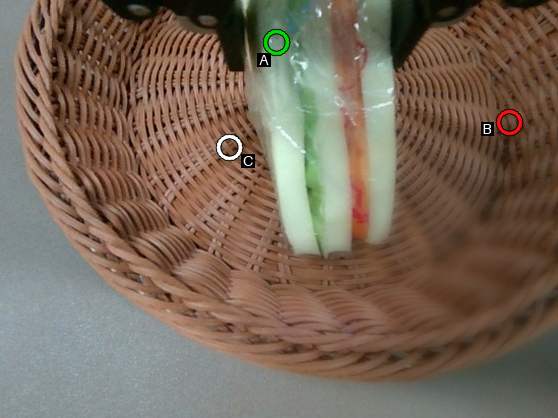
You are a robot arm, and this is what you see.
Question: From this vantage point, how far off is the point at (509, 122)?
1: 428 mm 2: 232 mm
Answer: 2

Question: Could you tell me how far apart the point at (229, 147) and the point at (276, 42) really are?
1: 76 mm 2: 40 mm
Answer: 1

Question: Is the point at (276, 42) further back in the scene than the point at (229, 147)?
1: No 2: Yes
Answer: 1

